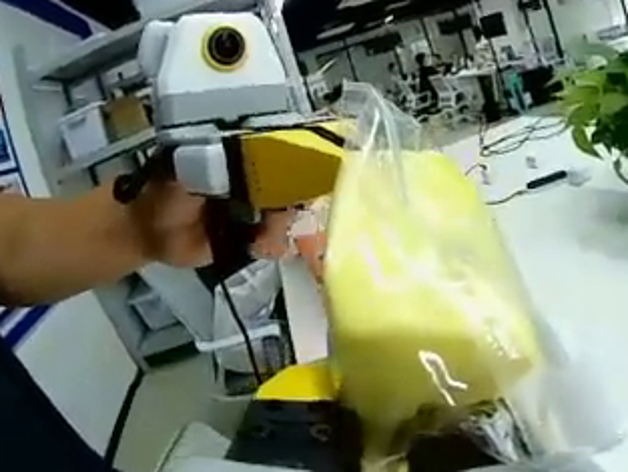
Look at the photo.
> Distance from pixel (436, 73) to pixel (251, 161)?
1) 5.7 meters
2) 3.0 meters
1)
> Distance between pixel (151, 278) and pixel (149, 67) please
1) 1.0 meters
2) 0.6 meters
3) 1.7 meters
1)
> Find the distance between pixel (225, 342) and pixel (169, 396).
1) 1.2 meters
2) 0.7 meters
1)
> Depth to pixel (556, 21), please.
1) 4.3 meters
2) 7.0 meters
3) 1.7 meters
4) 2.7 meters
1)
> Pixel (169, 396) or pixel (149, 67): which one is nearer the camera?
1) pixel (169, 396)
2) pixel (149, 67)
2)
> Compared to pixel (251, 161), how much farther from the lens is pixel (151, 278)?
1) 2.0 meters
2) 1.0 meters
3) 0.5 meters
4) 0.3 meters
2)
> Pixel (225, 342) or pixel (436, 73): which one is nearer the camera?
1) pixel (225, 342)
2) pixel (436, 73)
1)
